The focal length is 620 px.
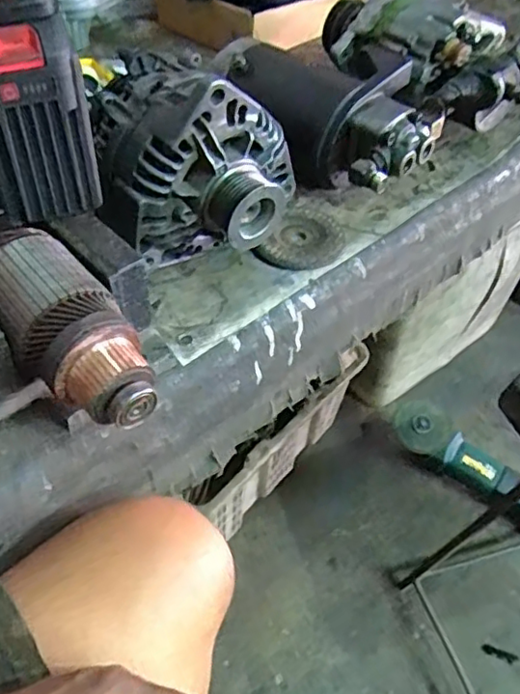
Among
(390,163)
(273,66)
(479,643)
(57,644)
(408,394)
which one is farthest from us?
(408,394)

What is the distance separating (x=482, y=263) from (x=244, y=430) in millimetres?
566

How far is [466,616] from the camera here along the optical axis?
0.936m

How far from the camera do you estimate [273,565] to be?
974 mm

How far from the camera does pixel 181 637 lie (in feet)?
1.324

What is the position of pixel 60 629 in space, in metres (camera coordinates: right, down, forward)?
(-0.117, 0.164, 0.379)

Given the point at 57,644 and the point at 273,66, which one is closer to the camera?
the point at 57,644

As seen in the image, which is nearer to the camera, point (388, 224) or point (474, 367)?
point (388, 224)

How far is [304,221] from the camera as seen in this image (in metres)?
0.624

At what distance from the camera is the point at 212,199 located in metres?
0.508

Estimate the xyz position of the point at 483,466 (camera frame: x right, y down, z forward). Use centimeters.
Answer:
(36.4, 19.2, 104.2)

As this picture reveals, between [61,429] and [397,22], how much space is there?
568 millimetres

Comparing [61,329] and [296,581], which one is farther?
[296,581]

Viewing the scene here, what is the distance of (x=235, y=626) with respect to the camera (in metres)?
0.918

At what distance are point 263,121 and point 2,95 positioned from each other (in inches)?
8.59

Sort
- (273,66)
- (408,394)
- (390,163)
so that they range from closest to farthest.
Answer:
(390,163)
(273,66)
(408,394)

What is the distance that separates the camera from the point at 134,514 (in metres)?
0.424

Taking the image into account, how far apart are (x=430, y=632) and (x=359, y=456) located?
28.8cm

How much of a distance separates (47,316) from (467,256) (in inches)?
21.54

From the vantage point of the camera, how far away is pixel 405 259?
25.81 inches

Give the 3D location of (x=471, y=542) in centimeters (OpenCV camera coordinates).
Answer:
(32.6, 29.9, 99.7)

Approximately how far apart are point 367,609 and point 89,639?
0.648 m

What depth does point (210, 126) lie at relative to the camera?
1.567 ft
